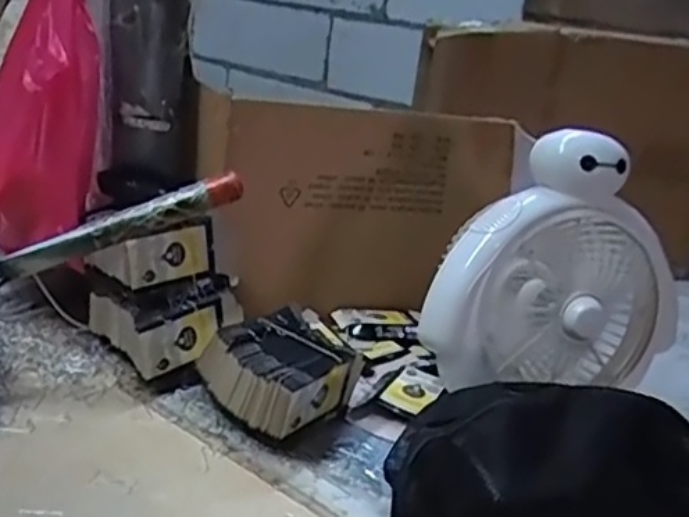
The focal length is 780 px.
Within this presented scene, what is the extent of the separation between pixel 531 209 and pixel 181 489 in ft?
1.208

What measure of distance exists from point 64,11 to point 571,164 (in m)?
0.488

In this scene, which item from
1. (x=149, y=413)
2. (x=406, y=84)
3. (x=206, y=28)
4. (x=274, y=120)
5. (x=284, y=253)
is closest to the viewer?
(x=149, y=413)

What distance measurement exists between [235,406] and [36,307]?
0.301 meters

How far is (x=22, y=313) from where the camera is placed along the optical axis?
811 mm

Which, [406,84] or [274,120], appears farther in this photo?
[406,84]

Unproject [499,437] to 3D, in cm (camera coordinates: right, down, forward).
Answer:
(11.5, 13.2, 58.8)

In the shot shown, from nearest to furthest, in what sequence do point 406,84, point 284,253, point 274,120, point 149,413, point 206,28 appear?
point 149,413
point 274,120
point 284,253
point 406,84
point 206,28

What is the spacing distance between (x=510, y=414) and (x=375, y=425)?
6.38 inches

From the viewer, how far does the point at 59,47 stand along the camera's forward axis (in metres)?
0.718

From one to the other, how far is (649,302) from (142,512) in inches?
19.19

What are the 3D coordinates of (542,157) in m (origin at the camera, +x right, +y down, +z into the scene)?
(0.178, -0.091, 0.717)

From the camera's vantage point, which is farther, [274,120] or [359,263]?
[359,263]

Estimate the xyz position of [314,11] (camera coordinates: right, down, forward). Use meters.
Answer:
(-0.084, -0.687, 2.179)

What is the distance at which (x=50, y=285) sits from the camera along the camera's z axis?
2.617 feet

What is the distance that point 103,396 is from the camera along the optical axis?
69.3 cm

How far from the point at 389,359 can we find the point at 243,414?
22.7cm

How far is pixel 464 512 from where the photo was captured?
57.3 cm

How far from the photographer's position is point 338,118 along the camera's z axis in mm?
835

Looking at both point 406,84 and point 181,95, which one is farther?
point 406,84

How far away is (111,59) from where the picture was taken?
0.770m

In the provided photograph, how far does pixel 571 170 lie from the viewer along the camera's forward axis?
0.705m

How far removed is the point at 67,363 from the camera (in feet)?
2.424
